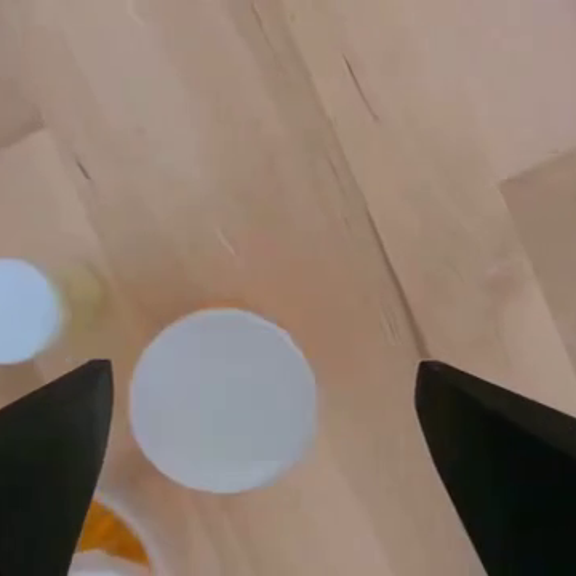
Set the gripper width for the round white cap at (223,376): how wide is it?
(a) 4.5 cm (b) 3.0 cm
(a) 4.5 cm
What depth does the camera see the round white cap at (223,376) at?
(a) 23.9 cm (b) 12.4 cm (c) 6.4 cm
(b) 12.4 cm
